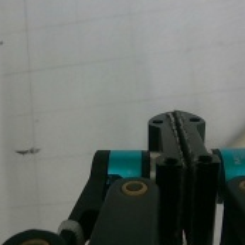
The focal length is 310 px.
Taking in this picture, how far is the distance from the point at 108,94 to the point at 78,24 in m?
0.035

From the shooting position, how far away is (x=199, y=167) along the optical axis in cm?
7.0

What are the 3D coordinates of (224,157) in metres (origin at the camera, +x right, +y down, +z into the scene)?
(0.025, 0.009, 0.075)

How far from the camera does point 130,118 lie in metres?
0.132

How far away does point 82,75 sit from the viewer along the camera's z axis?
13.7 cm

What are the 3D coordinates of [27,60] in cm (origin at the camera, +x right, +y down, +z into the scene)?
(-4.3, -2.8, 14.3)

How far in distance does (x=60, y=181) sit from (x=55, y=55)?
0.056 meters

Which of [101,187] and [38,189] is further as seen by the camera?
[38,189]

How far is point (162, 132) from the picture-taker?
0.090 m

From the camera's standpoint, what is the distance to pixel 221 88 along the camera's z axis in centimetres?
12.7

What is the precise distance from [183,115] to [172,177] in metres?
0.034

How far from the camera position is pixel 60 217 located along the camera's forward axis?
0.133 m

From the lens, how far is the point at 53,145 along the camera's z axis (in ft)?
0.448

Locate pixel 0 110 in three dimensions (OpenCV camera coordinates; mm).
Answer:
(-55, -5, 142)

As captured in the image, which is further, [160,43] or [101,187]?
[160,43]

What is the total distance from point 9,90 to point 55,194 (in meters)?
0.052

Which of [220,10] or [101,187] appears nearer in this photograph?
[101,187]

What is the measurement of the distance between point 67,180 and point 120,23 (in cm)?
7.3

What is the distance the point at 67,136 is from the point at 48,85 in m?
0.025

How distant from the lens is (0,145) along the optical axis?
140 millimetres

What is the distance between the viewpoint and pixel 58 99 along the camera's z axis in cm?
13.8
